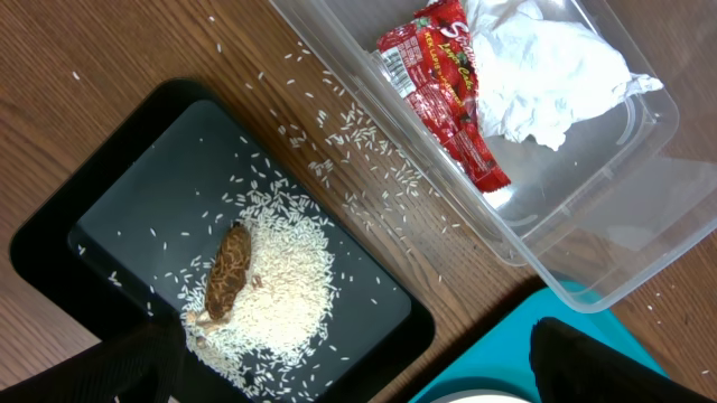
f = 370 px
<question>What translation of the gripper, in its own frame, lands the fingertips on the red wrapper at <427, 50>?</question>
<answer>Right by 4.5 cm, up by 5.7 cm, forward by 19.5 cm</answer>
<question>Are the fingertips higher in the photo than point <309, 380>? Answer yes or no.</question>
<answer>Yes</answer>
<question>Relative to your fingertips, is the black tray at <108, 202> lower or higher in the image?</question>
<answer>Higher</answer>
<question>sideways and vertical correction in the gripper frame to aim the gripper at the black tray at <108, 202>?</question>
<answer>Left by 19.7 cm, down by 5.1 cm</answer>
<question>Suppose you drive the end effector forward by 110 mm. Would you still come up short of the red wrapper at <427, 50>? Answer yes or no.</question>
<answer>Yes</answer>
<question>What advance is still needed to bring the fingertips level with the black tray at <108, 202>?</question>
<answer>18.2 cm</answer>
